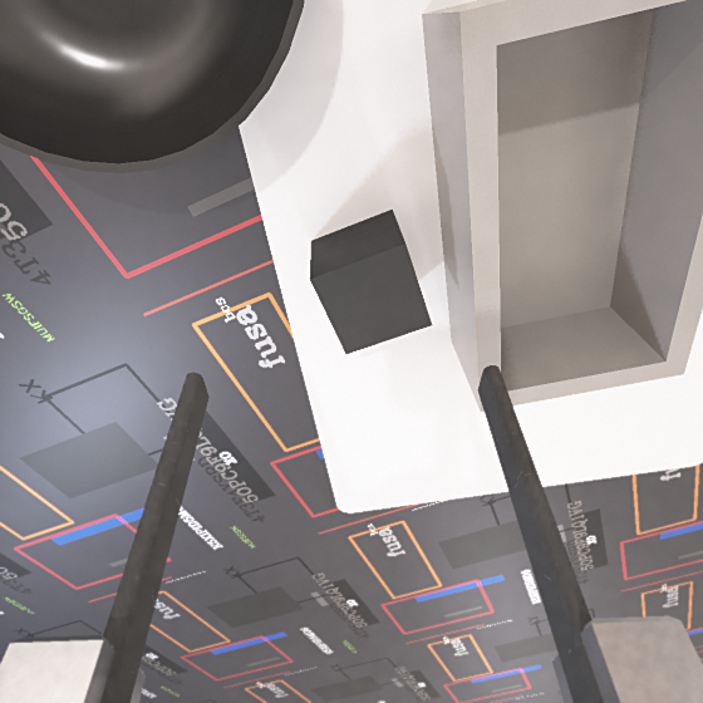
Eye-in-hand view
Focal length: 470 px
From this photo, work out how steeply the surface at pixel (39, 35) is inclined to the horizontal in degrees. Approx. 28°.
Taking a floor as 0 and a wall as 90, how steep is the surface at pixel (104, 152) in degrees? Approx. 71°.
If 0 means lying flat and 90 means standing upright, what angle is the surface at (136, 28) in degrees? Approx. 0°.
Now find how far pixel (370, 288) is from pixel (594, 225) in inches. Approx. 4 in.
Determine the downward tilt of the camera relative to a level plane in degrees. Approx. 54°.
